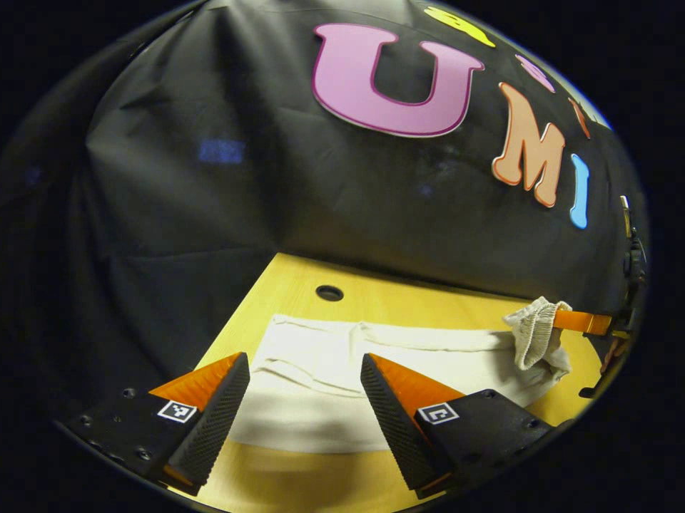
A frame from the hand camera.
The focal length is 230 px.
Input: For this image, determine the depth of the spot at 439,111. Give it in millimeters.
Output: approx. 169 mm
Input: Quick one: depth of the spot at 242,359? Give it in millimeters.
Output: approx. 113 mm
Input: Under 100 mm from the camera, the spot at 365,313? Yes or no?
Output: no
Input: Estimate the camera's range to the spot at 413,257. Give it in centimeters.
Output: approx. 27.9 cm
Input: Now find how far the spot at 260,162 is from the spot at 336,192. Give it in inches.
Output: approx. 3.4 in
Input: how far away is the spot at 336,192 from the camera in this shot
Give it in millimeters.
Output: approx. 231 mm
